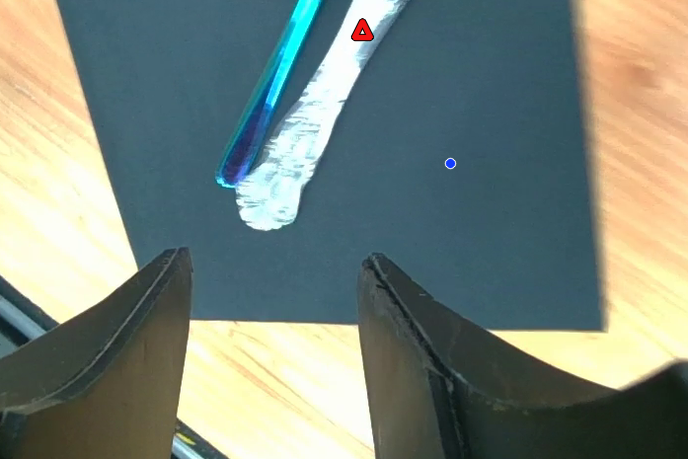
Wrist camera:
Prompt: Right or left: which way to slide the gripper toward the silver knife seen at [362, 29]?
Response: In the photo, the silver knife seen at [362, 29] is found to the right of the gripper.

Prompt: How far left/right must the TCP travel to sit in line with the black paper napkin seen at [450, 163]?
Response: Measured left/right from the fingertips, the black paper napkin seen at [450, 163] sits 2.5 in to the right.

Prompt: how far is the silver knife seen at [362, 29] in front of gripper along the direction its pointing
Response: The approach-axis offset between the TCP and the silver knife seen at [362, 29] is 3.9 in.

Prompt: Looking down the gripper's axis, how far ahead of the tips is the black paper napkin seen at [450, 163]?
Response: Looking down the gripper's axis, the fingertips are behind the black paper napkin seen at [450, 163] by 2.7 in.

